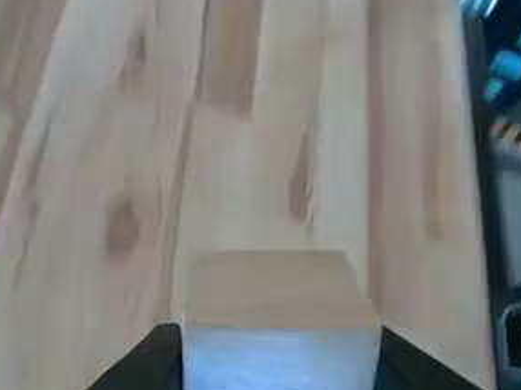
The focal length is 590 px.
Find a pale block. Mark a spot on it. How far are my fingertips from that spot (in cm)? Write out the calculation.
Where the fingertips would meet: at (270, 356), depth ≈ 11.0 cm
Pale block: at (277, 363), depth ≈ 9.2 cm
Forward = object depth - fingertip depth = 9.2 - 11.0 = -1.8 cm
Right of the fingertips ≈ 0.0 cm
Down from the fingertips ≈ -0.2 cm
Straight-line distance = √(forward² + right² + down²) = √((-1.8)² + 0.0² + (-0.2)²) = 1.8 cm
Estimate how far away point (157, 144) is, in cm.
35.1
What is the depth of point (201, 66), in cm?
38.5
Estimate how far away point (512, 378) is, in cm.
36.0
